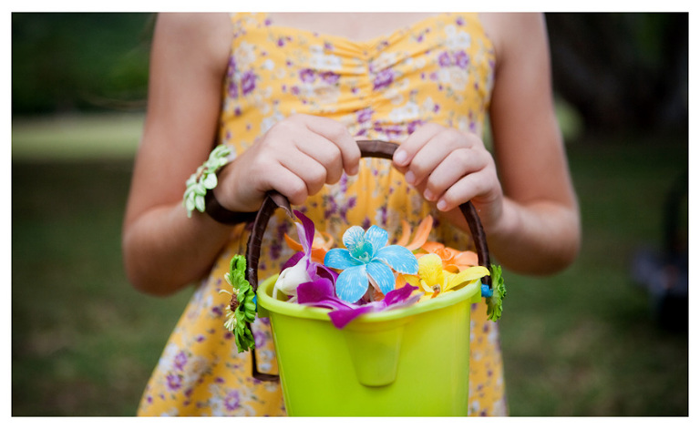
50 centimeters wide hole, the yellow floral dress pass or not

yes

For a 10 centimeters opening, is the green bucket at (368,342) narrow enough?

no

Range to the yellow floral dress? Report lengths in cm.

~84.3 centimeters

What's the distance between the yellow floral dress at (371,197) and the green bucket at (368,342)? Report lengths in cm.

~22.7 centimeters

